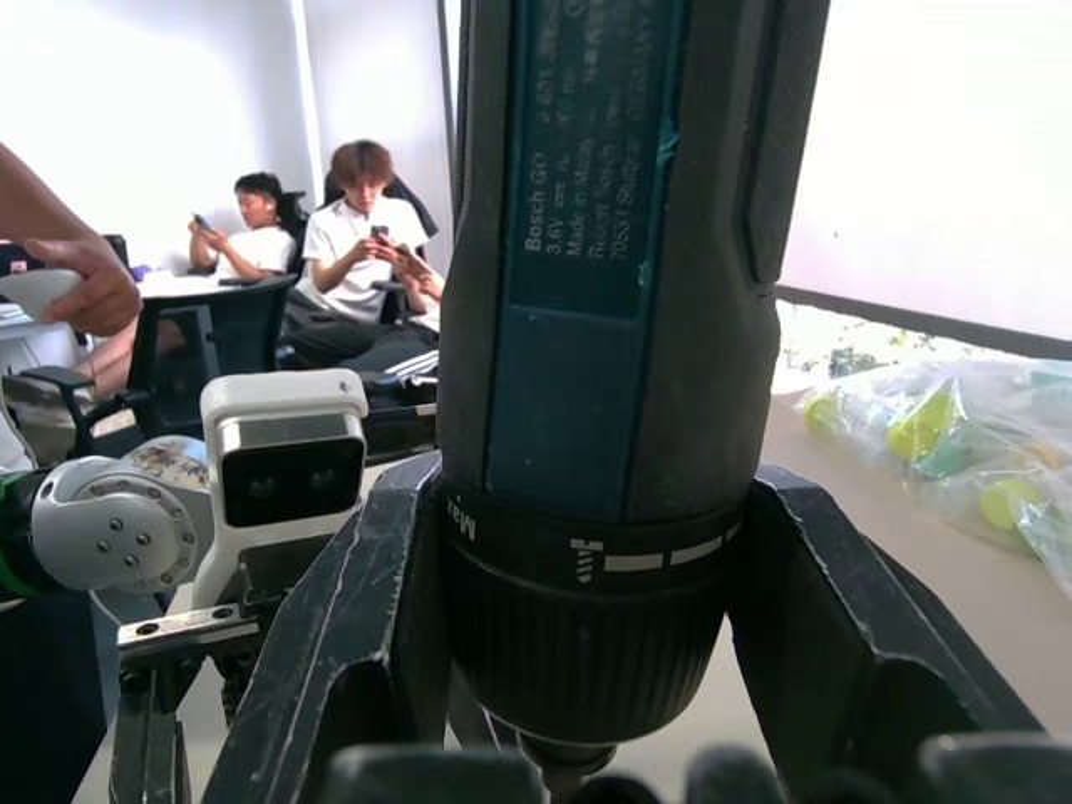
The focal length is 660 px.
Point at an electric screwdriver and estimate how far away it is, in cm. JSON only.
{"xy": [633, 133], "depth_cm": 5.9}
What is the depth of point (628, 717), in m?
0.081
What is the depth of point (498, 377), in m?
0.067
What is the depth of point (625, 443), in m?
0.065
